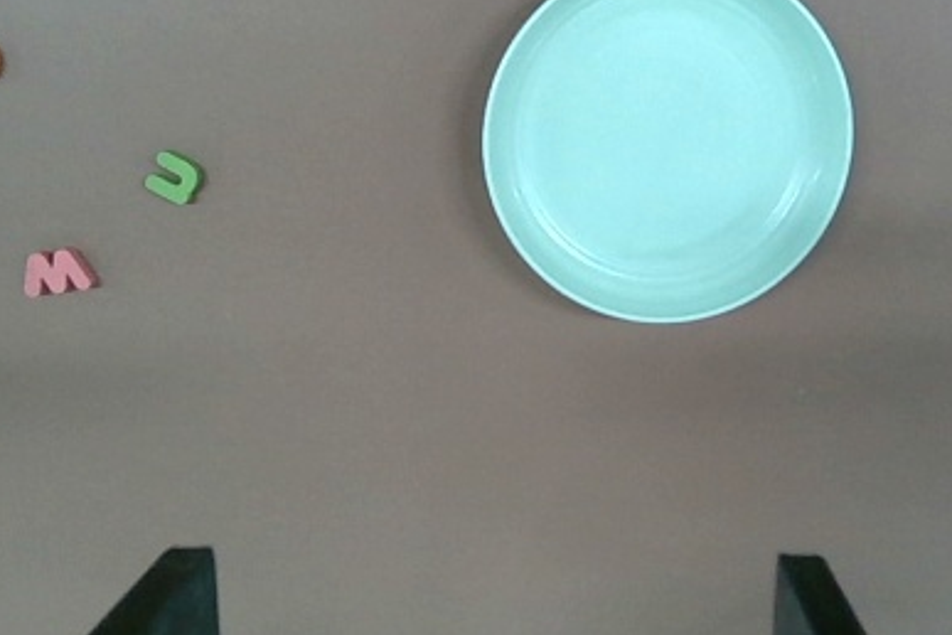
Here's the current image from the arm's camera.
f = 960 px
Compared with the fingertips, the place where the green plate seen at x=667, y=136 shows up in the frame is higher.
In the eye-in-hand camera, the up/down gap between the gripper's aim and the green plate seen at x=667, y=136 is 2.7 inches up.
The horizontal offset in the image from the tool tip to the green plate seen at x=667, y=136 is 2.7 inches to the right.
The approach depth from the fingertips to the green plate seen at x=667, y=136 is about 14.6 inches.
